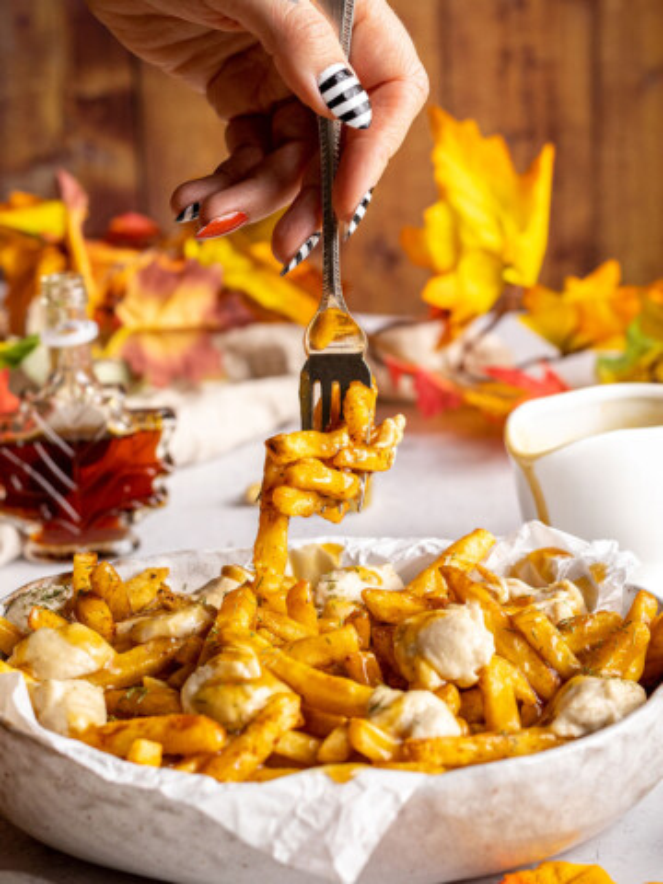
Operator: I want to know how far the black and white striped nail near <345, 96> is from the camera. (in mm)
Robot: roughly 724 mm
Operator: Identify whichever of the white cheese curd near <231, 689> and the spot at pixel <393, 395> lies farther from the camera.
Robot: the spot at pixel <393, 395>
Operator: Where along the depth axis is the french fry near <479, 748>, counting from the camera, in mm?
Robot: roughly 595 mm
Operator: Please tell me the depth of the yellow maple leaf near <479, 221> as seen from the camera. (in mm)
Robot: roughly 978 mm
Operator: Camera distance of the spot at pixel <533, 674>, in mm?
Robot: roughly 656 mm
